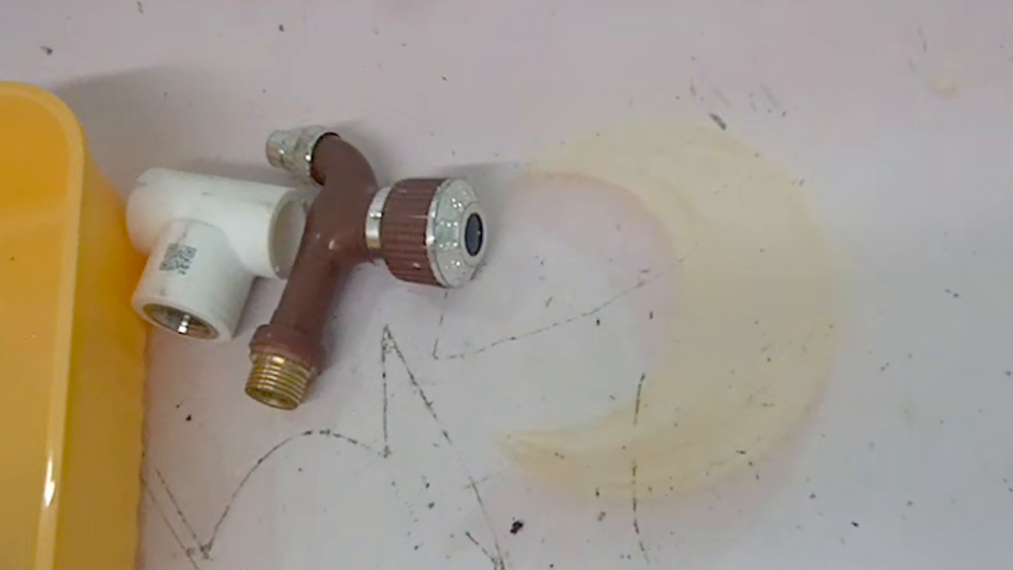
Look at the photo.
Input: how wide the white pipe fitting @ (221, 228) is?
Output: about 6.0cm
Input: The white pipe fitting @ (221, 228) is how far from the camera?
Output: about 35.6cm
